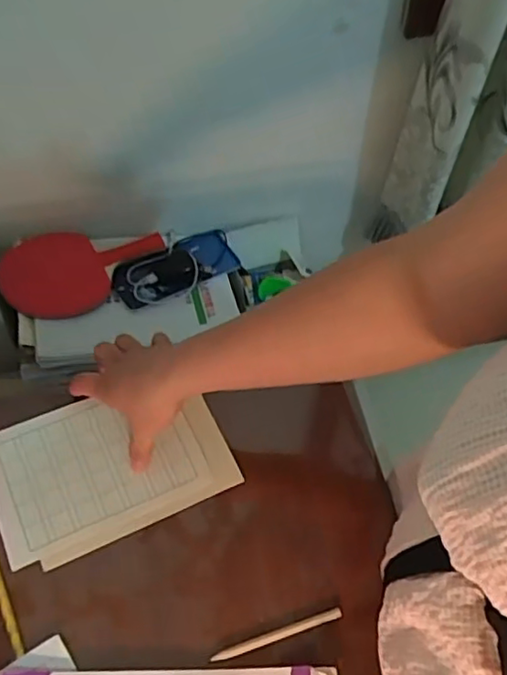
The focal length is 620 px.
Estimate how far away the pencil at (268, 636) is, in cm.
49.2
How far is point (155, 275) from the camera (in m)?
0.942
